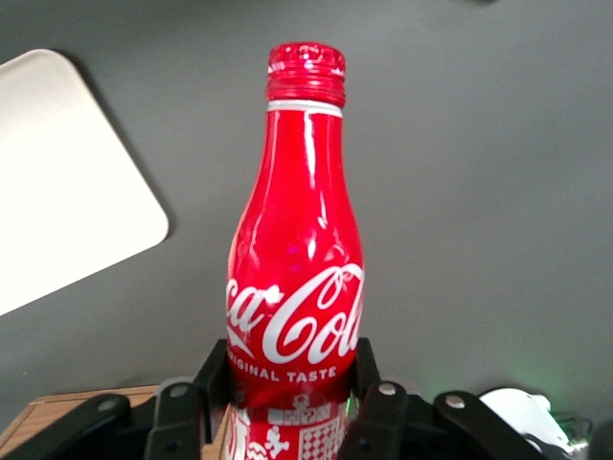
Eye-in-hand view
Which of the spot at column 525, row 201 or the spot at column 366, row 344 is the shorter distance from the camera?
The spot at column 366, row 344
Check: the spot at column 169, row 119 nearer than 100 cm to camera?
Yep
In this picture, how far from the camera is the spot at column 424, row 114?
Around 49.3 cm
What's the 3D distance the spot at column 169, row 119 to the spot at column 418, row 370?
Around 55.5 cm
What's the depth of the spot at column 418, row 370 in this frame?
Around 63.4 cm
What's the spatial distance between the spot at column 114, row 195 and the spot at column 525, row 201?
Around 58.7 cm
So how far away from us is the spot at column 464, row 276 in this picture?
Around 58.1 cm
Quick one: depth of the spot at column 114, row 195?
Around 49.1 cm
